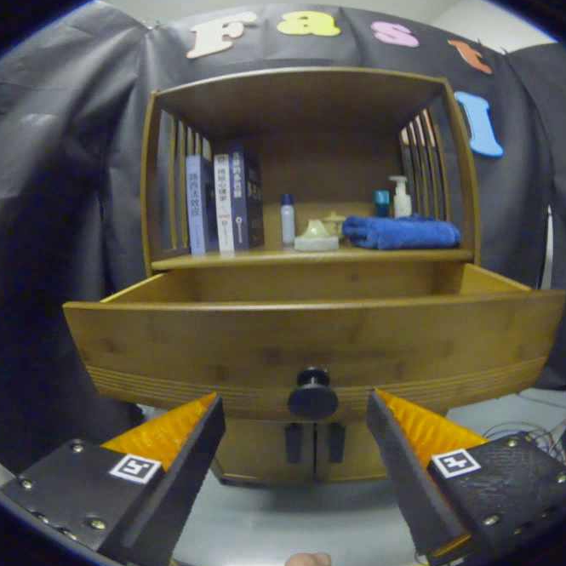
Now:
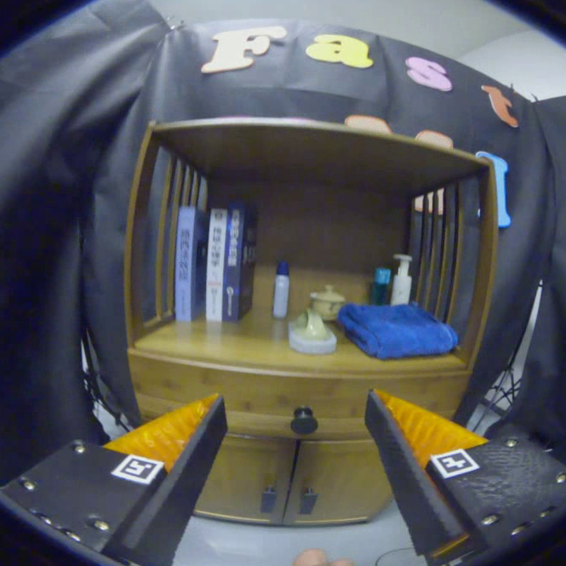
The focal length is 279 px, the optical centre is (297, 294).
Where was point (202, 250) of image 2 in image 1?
[210, 191]
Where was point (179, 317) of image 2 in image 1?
[194, 249]
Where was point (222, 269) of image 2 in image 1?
[230, 202]
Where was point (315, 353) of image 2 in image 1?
[318, 250]
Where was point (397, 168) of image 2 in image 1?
[375, 102]
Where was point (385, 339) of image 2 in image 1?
[384, 229]
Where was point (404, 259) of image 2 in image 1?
[400, 179]
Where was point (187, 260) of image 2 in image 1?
[197, 198]
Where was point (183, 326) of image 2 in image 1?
[198, 254]
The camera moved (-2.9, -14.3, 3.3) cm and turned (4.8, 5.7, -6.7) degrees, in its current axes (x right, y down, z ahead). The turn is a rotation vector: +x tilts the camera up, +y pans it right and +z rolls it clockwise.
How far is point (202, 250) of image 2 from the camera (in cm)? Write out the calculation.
Match in image 1: (210, 191)
Lens distortion: too large to triangulate
Depth by eye ≈ 55.2 cm
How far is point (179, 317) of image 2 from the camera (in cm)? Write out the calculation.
Match in image 1: (194, 249)
Lens distortion: too large to triangulate
Depth by eye ≈ 52.1 cm
